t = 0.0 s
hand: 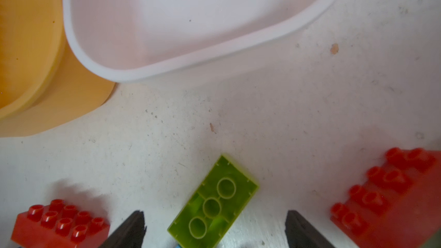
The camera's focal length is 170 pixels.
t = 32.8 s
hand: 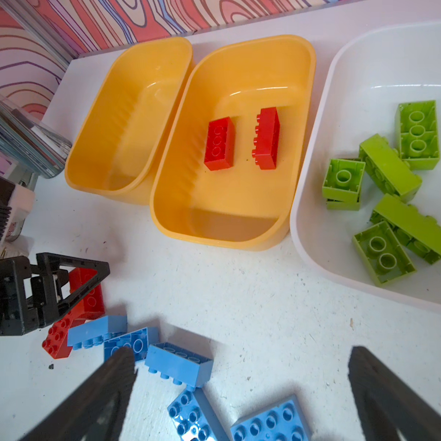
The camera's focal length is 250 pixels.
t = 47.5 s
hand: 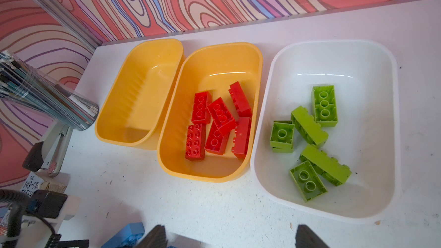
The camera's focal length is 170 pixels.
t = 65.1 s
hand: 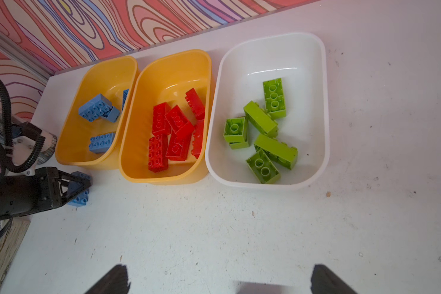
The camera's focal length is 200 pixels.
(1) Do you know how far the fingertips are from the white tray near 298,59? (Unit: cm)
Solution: ~36.6 centimetres
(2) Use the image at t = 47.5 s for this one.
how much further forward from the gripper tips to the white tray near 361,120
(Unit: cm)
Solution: ~18.5 centimetres
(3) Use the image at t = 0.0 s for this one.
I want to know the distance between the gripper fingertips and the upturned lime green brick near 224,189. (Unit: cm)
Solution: ~3.2 centimetres
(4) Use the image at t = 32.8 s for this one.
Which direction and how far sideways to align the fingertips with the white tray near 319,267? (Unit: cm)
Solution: right: 6.5 centimetres
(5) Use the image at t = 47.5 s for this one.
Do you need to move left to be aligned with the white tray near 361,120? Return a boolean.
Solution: false
